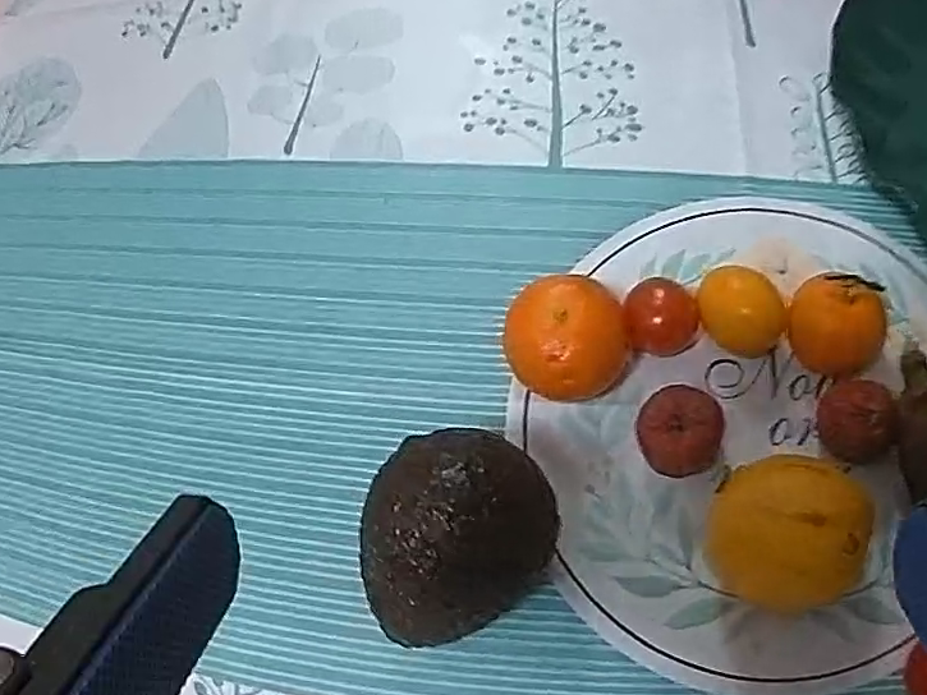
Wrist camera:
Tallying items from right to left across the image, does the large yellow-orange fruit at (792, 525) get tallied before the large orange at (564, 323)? yes
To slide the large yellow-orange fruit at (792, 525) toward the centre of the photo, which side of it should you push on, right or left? right
